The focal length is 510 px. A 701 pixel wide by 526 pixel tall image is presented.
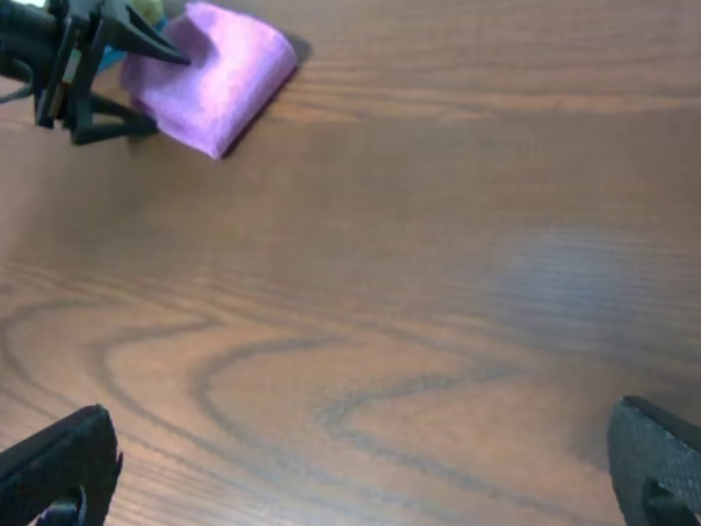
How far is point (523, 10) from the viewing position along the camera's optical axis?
0.401 metres

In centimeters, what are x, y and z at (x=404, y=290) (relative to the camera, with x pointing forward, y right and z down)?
(31.9, 3.4, 1.7)

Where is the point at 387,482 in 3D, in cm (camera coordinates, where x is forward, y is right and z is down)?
(26.9, 1.9, 11.6)

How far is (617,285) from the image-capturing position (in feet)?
0.916

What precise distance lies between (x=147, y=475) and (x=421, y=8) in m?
0.420

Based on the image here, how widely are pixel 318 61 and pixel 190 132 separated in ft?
0.425

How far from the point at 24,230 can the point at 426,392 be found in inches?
15.98

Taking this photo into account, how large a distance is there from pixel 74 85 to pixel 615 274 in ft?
1.318

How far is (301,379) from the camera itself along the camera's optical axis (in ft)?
1.025

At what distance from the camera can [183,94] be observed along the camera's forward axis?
43.0cm

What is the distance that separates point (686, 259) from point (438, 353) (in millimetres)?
144

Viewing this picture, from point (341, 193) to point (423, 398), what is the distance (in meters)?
0.160

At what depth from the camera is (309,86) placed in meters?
0.438

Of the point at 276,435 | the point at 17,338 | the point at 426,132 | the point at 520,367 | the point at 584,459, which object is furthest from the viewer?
the point at 17,338

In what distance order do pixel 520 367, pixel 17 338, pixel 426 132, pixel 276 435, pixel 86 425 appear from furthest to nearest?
pixel 17 338
pixel 426 132
pixel 276 435
pixel 520 367
pixel 86 425

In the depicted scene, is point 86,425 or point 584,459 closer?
point 86,425

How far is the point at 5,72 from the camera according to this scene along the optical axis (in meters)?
0.368

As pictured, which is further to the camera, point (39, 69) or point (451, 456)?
point (39, 69)

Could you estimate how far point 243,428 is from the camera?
1.015 feet

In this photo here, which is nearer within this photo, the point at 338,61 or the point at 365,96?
the point at 365,96

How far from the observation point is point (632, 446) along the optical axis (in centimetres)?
8.4

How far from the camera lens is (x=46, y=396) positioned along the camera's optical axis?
1.205ft

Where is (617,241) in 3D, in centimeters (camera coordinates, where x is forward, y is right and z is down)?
(29.0, 15.3, -1.2)
